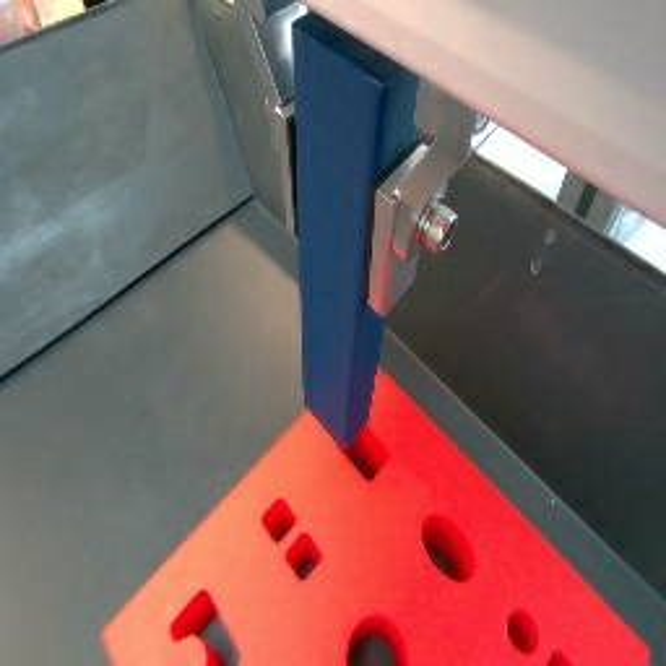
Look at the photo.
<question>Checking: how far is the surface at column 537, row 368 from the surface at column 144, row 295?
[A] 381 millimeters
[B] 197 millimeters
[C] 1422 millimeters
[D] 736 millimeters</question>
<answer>A</answer>
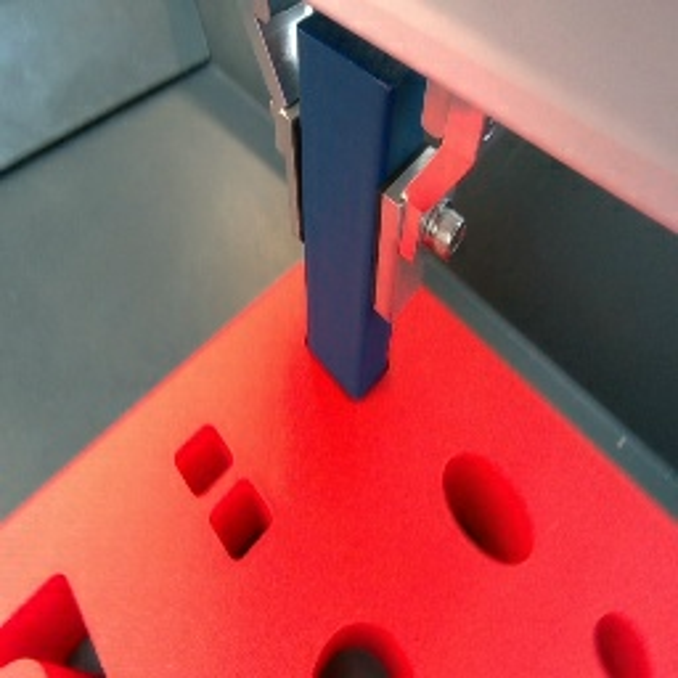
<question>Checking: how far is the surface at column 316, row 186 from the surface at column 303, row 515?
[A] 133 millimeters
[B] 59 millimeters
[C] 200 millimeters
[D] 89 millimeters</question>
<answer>D</answer>
